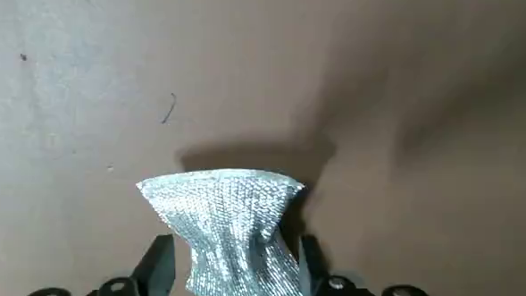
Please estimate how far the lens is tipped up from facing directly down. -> 31 degrees.
